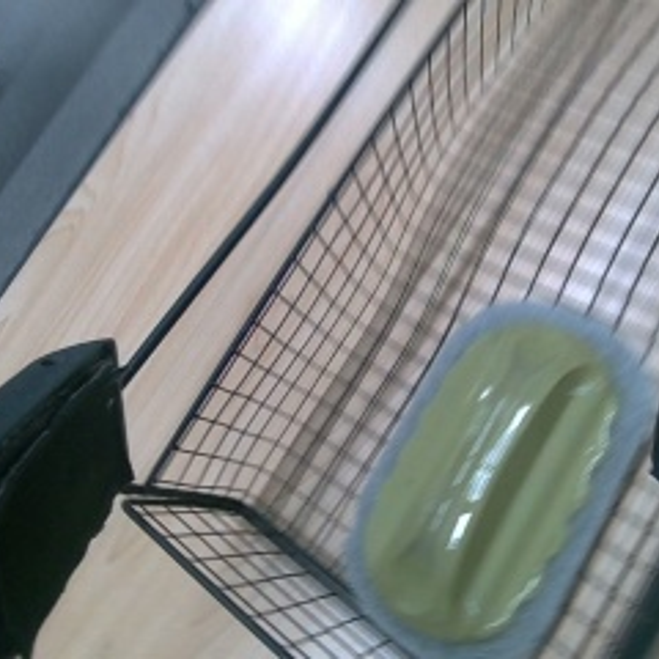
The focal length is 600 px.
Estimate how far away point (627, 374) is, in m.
0.21
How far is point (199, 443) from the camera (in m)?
0.29
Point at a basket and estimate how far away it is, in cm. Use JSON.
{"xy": [630, 160], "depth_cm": 25.7}
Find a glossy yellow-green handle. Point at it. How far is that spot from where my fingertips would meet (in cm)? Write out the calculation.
Where the fingertips would meet: pixel (375, 369), depth: about 11.4 cm
Glossy yellow-green handle: pixel (484, 490), depth: about 19.3 cm
Ahead = object depth - fingertip depth = 19.3 - 11.4 = 7.9 cm
Right of the fingertips: about 4.2 cm
Down from the fingertips: about 4.4 cm
Straight-line distance = sqrt(ahead^2 + right^2 + down^2) = sqrt(7.9^2 + 4.2^2 + 4.4^2) = 10.0 cm
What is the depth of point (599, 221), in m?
0.25
